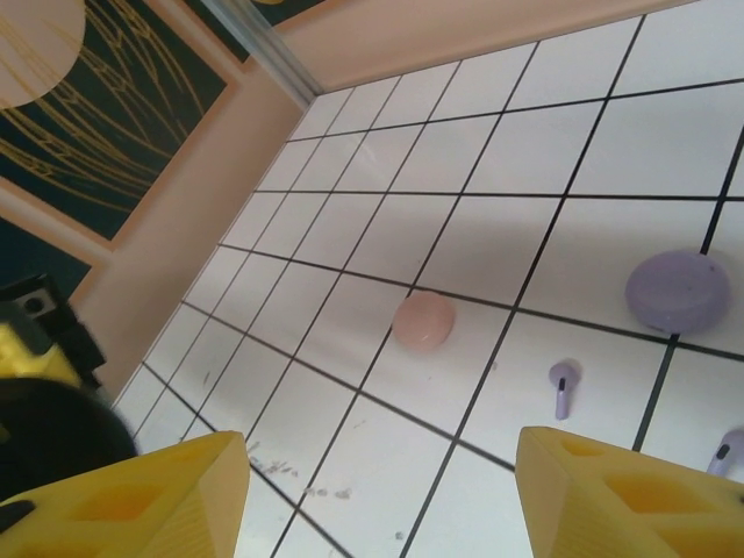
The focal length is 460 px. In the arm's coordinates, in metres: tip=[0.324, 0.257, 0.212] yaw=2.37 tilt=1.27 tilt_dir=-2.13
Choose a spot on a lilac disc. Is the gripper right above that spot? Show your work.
Lilac disc: pixel (678, 291)
Where the gripper would land: below the picture
Gap right in the picture ~ 0.079 m
Gap up in the picture ~ 0.125 m
Picture right, in the arm's axes = (cos(yaw), sin(yaw)) = (cos(2.37), sin(2.37)) = (-0.717, 0.697)
Picture up, in the arm's axes = (-sin(yaw), cos(yaw)) = (-0.697, -0.717)
Move = gap right * picture right + gap up * picture up = 0.079 * (-0.717, 0.697) + 0.125 * (-0.697, -0.717) = (-0.144, -0.035) m
Goal = tip + move = (0.324, 0.257) + (-0.144, -0.035) = (0.180, 0.222) m
Distance to move = sqrt((-0.144)**2 + (-0.035)**2) = 0.148 m
Lined up (within 0.02 m)? 0.148 >= 0.02, so no
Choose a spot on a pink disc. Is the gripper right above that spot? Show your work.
Pink disc: pixel (424, 316)
Where the gripper would land: below the picture
Gap right in the picture ~ -0.076 m
Gap up in the picture ~ 0.180 m
Picture right, in the arm's axes = (cos(yaw), sin(yaw)) = (cos(2.37), sin(2.37)) = (-0.717, 0.697)
Picture up, in the arm's axes = (-sin(yaw), cos(yaw)) = (-0.697, -0.717)
Move = gap right * picture right + gap up * picture up = -0.076 * (-0.717, 0.697) + 0.180 * (-0.697, -0.717) = (-0.071, -0.182) m
Goal = tip + move = (0.324, 0.257) + (-0.071, -0.182) = (0.253, 0.075) m
Distance to move = sqrt((-0.071)**2 + (-0.182)**2) = 0.195 m
Lined up (within 0.02 m)? 0.195 >= 0.02, so no
